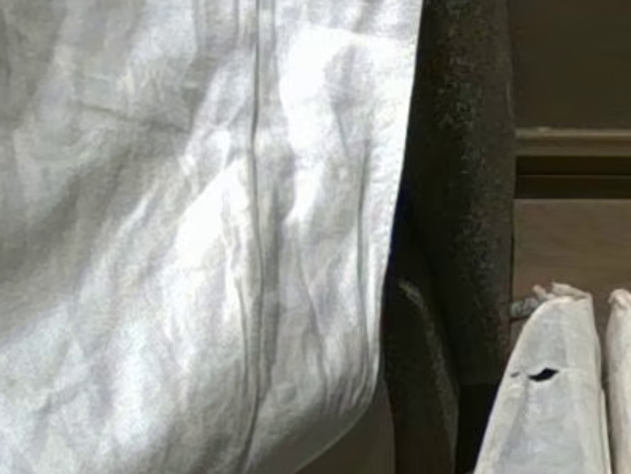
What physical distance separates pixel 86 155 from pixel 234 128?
0.126ft

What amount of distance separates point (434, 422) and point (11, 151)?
0.332m

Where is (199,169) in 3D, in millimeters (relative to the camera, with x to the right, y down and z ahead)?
(-23, -13, 228)

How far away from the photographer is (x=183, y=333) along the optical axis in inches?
8.24

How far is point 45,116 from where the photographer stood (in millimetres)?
205

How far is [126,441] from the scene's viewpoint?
19.1cm

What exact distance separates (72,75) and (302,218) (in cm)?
5.8

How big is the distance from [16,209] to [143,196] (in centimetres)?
2.9

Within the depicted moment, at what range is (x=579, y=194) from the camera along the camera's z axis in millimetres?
1011

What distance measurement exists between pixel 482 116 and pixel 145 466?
0.391 meters

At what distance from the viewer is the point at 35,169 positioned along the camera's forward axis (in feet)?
0.656

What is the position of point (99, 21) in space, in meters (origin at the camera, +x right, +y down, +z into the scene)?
(-0.040, -0.041, 0.220)

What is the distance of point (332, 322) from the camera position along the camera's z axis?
240mm

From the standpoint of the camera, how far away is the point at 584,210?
1.013 meters

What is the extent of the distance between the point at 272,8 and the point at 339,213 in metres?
0.049

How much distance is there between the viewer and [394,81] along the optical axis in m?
0.259

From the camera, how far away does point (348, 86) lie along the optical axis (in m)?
0.256

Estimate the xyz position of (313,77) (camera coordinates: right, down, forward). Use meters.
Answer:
(0.001, -0.036, 0.253)
